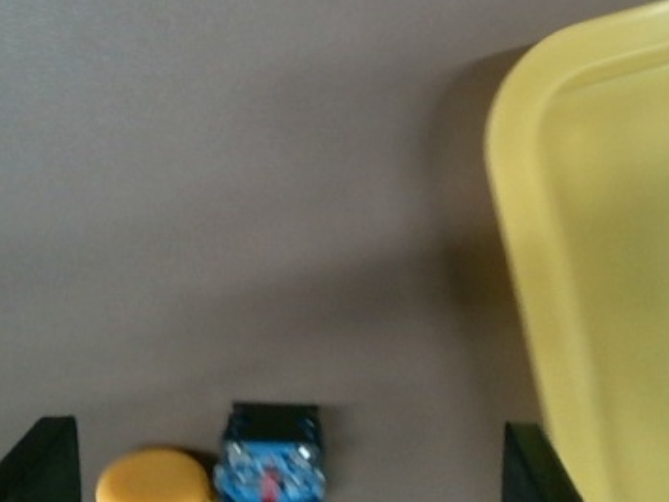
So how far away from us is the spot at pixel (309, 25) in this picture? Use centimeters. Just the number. 23.8
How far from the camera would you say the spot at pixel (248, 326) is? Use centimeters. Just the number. 26.9
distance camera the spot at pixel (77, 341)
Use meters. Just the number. 0.270
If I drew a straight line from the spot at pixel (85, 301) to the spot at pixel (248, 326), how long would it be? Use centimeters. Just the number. 5.9
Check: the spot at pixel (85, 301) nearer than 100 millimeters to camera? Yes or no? no
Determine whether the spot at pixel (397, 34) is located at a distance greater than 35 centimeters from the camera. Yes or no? no
